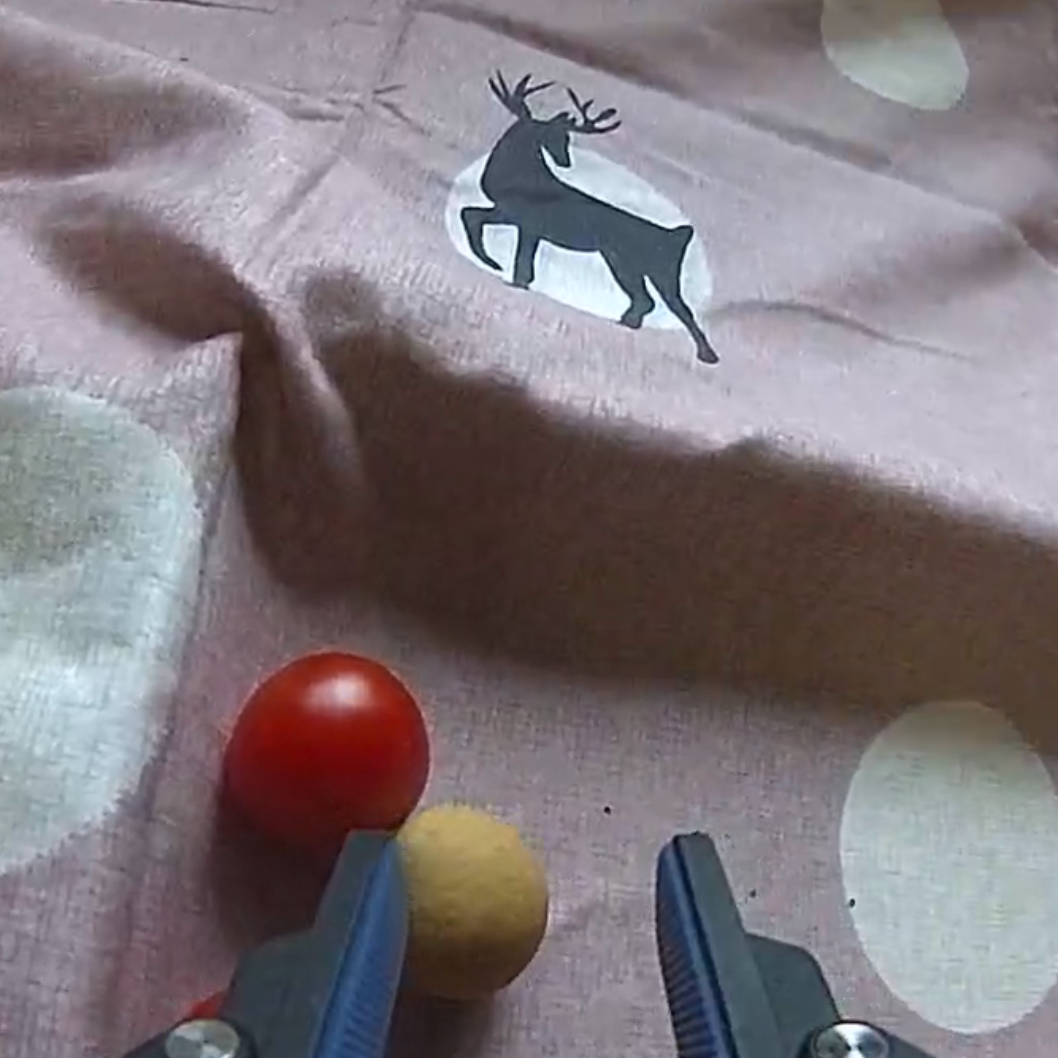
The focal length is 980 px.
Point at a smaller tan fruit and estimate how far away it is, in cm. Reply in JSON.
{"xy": [471, 897], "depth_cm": 12.1}
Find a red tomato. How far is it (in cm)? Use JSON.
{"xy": [329, 747], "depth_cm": 12.7}
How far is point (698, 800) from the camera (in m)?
0.168
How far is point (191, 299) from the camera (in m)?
0.142
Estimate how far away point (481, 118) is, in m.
0.229
